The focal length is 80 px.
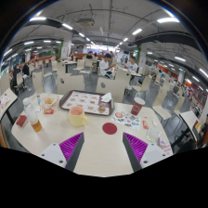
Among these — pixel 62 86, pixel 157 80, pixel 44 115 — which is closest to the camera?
pixel 44 115

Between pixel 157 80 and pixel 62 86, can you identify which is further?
pixel 157 80

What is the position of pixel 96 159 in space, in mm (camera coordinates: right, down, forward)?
(-37, 253, 305)

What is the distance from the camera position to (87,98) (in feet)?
2.274

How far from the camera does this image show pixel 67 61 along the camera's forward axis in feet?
8.306

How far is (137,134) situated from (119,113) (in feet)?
0.695

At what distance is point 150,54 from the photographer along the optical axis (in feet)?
18.874

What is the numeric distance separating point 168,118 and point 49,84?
13.705 feet

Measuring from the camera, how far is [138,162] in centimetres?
6.1

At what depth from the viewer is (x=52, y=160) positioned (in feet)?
0.172

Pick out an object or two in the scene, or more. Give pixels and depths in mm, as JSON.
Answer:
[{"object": "pale table", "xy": [97, 153], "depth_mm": 332}, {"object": "dark red-brown cup", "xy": [136, 108], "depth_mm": 571}, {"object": "tray", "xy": [85, 102], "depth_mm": 644}, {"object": "red round coaster", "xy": [110, 128], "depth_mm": 473}, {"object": "pale cup", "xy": [77, 116], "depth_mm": 402}]

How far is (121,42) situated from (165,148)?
27.223 feet

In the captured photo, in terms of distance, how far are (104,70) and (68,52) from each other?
593.3cm

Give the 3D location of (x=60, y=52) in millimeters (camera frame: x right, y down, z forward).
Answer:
(-4036, -4777, 5585)

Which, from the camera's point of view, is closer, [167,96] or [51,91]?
[51,91]

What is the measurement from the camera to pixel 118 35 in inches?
196.21

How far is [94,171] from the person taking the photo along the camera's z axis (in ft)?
0.823

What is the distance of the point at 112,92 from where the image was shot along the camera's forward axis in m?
0.959
